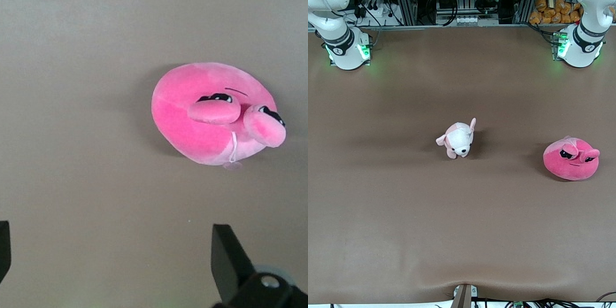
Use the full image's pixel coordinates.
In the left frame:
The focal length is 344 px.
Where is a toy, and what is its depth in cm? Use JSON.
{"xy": [215, 112], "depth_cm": 40.1}
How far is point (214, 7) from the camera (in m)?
0.558
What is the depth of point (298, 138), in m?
0.582
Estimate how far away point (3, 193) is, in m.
0.663
